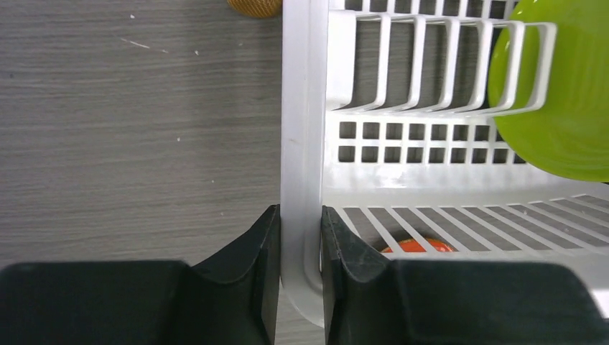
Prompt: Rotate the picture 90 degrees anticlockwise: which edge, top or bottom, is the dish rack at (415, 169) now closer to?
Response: top

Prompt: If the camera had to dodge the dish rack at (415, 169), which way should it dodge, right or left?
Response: left

